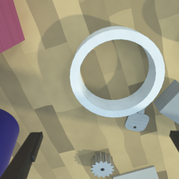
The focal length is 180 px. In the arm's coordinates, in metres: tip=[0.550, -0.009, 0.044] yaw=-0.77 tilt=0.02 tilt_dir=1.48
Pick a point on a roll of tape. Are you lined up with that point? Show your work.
Roll of tape: pixel (131, 100)
Going straight down, the gripper lands at: (100, 79)
Error right in the picture ~ 0.035 m
Error up in the picture ~ -0.020 m
Picture right, in the arm's axes = (cos(yaw), sin(yaw)) = (cos(-0.77), sin(-0.77)) = (0.718, -0.696)
Picture up, in the arm's axes = (-sin(yaw), cos(yaw)) = (0.696, 0.718)
Move = error right * picture right + error up * picture up = 0.035 * (0.718, -0.696) + (-0.020) * (0.696, 0.718) = (0.011, -0.039) m
Goal = tip + move = (0.550, -0.009) + (0.011, -0.039) = (0.561, -0.048) m
Length of the move = sqrt(0.011**2 + (-0.039)**2) = 0.041 m
Lined up (within 0.02 m)? 0.041 >= 0.02, so no
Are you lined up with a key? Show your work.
Key: pixel (137, 121)
Going straight down, the gripper lands at: (100, 79)
Error right in the picture ~ 0.047 m
Error up in the picture ~ -0.054 m
Picture right, in the arm's axes = (cos(yaw), sin(yaw)) = (cos(-0.77), sin(-0.77)) = (0.718, -0.696)
Picture up, in the arm's axes = (-sin(yaw), cos(yaw)) = (0.696, 0.718)
Move = error right * picture right + error up * picture up = 0.047 * (0.718, -0.696) + (-0.054) * (0.696, 0.718) = (-0.004, -0.071) m
Goal = tip + move = (0.550, -0.009) + (-0.004, -0.071) = (0.546, -0.080) m
Length of the move = sqrt((-0.004)**2 + (-0.071)**2) = 0.071 m
Lined up (within 0.02 m)? 0.071 >= 0.02, so no
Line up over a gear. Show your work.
Gear: pixel (102, 164)
Going straight down, the gripper lands at: (100, 79)
Error right in the picture ~ 0.003 m
Error up in the picture ~ -0.117 m
Picture right, in the arm's axes = (cos(yaw), sin(yaw)) = (cos(-0.77), sin(-0.77)) = (0.718, -0.696)
Picture up, in the arm's axes = (-sin(yaw), cos(yaw)) = (0.696, 0.718)
Move = error right * picture right + error up * picture up = 0.003 * (0.718, -0.696) + (-0.117) * (0.696, 0.718) = (-0.079, -0.086) m
Goal = tip + move = (0.550, -0.009) + (-0.079, -0.086) = (0.471, -0.095) m
Length of the move = sqrt((-0.079)**2 + (-0.086)**2) = 0.117 m
Already lined up (within 0.02 m)? 0.117 >= 0.02, so no
